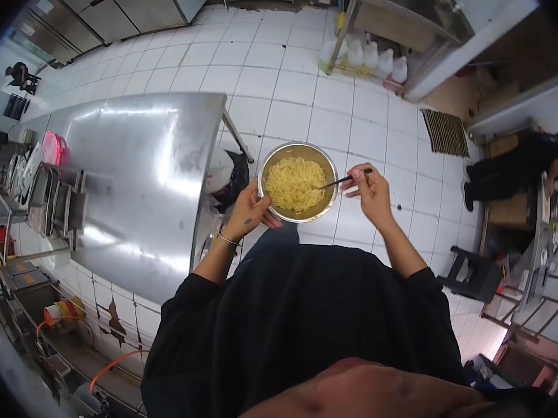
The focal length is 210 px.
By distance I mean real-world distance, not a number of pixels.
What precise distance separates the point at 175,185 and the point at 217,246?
28.9cm

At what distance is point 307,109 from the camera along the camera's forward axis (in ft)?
4.652

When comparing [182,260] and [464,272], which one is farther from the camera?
[464,272]

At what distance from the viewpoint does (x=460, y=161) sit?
1335 mm

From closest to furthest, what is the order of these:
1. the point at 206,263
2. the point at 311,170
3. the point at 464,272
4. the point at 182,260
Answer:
the point at 206,263, the point at 311,170, the point at 182,260, the point at 464,272

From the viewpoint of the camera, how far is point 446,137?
1374mm

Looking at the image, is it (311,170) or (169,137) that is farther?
(169,137)

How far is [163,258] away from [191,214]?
166 mm

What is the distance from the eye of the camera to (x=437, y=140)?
1.372 meters

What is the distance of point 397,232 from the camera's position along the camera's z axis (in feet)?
1.193

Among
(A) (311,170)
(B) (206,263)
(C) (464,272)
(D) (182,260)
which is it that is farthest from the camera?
(C) (464,272)

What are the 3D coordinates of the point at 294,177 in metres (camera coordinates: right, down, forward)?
(0.034, -0.070, 0.478)

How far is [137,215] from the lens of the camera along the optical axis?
0.571 m

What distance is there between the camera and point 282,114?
55.74 inches

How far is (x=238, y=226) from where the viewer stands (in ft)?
1.304

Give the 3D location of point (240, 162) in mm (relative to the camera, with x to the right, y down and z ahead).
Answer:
(-225, -272, 1220)

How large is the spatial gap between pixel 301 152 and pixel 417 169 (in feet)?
4.396

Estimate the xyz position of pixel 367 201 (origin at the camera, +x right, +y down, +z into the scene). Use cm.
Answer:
(16.4, -1.4, 37.2)

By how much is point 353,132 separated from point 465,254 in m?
1.456

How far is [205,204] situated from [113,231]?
1.487 feet

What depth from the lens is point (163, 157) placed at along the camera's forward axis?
57.1 cm

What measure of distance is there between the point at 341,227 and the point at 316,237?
0.750 ft
